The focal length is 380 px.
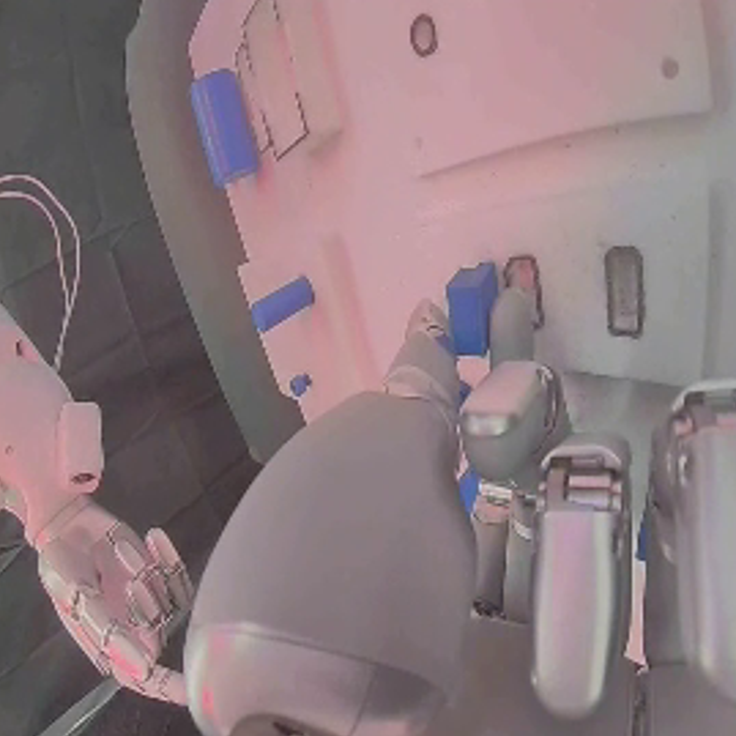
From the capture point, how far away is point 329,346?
0.247 m

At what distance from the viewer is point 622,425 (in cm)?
11.8

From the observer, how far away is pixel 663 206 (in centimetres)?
7.8

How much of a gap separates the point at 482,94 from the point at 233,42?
0.207m

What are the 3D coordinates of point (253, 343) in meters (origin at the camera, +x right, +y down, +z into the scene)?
(-0.135, -0.024, 0.432)

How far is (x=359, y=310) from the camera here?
0.223 metres

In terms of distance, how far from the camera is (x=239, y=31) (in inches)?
8.37

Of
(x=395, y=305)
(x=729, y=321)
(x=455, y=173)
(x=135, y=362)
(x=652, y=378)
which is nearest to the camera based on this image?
(x=729, y=321)

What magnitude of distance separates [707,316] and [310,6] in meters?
0.195

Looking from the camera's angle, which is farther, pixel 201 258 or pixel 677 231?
pixel 201 258

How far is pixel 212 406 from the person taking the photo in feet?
4.025

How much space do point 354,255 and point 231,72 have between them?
0.144 metres

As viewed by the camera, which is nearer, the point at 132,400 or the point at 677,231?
the point at 677,231

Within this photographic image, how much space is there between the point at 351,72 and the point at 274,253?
0.442ft

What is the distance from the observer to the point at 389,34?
12.7 centimetres

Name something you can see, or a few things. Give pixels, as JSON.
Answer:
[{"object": "small blue peg", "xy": [474, 313]}]

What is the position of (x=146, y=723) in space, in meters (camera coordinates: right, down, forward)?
(-0.660, 0.760, 0.766)

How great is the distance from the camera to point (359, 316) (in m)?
0.225
